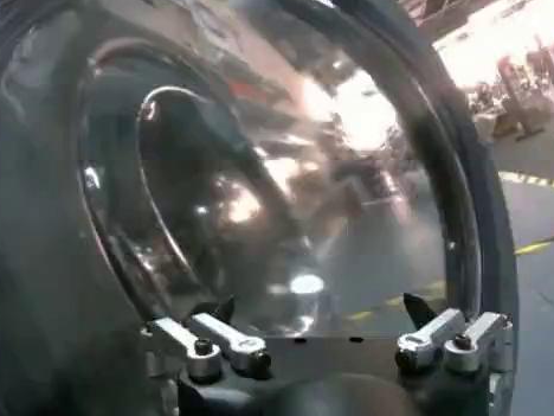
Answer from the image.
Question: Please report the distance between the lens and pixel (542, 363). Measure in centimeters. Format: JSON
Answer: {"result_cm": 82.1}

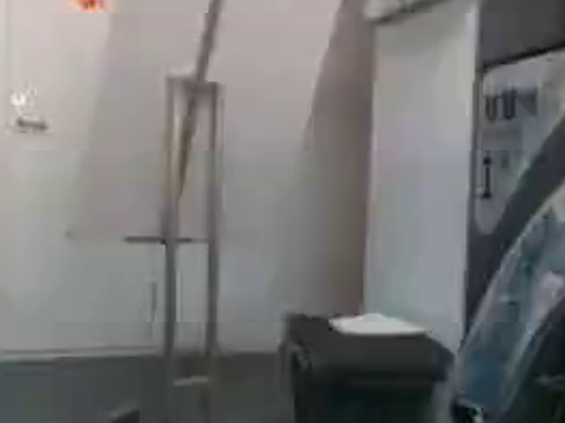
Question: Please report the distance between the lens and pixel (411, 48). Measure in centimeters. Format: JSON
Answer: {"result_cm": 216.1}

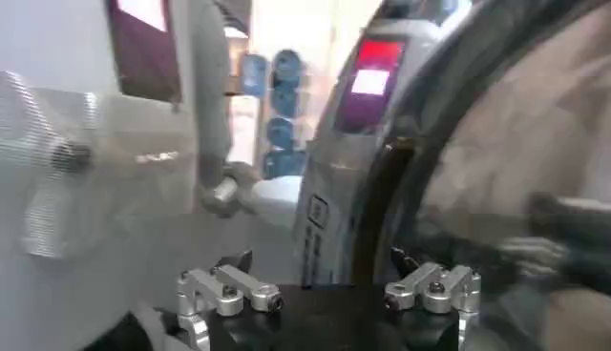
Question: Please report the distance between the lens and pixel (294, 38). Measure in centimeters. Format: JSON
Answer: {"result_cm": 330.0}

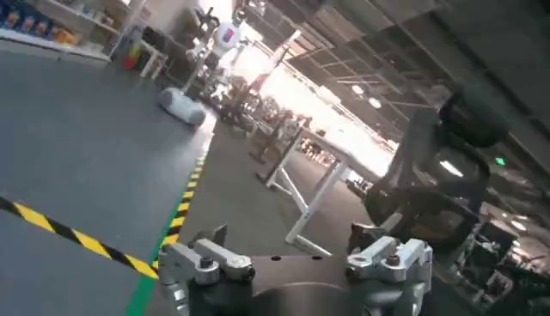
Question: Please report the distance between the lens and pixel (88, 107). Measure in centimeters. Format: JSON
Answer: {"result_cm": 204.4}

